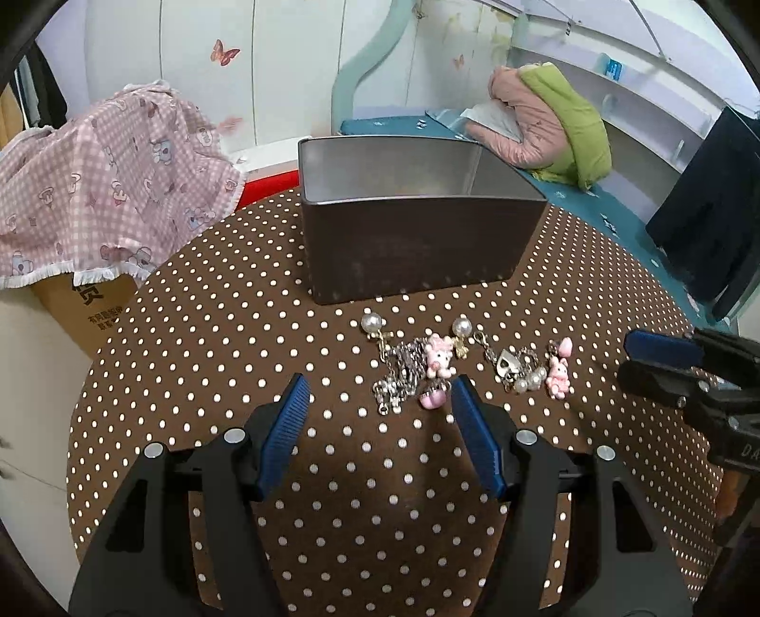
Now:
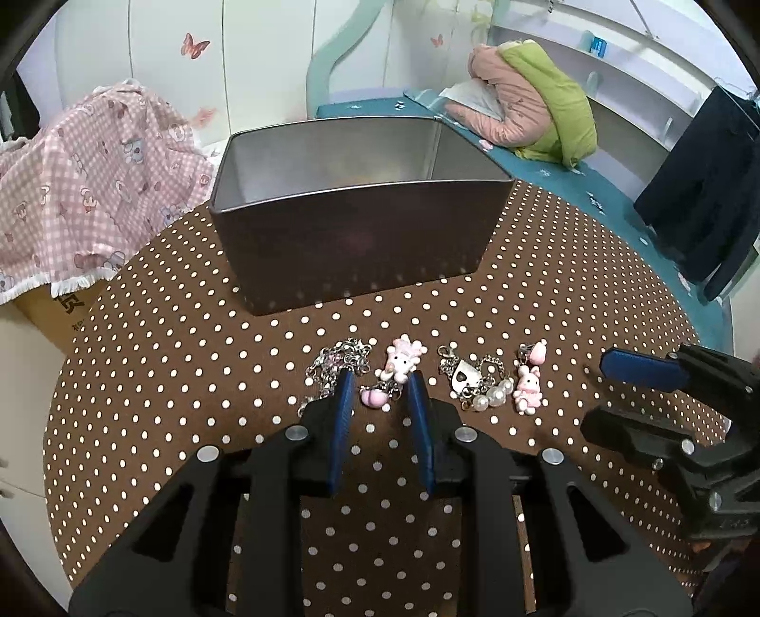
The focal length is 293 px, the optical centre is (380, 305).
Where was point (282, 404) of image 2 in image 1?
[350, 383]
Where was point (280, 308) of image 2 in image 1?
[343, 300]
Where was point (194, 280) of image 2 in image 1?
[255, 271]
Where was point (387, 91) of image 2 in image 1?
[410, 109]
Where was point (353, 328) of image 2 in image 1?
[411, 319]
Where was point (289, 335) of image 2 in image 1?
[353, 323]
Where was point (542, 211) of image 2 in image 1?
[563, 230]
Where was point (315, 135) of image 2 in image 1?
[371, 148]
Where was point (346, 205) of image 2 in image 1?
[419, 210]
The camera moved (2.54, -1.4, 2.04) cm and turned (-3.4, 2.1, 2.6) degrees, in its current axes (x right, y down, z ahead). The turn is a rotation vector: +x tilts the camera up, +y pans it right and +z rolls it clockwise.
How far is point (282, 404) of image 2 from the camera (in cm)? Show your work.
Same point in image 1: (350, 383)
Lens distortion: too large to triangulate
Depth ≈ 12.1 cm
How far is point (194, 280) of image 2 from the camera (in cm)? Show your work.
Same point in image 1: (255, 271)
Lens distortion: too large to triangulate
Depth ≈ 15.8 cm
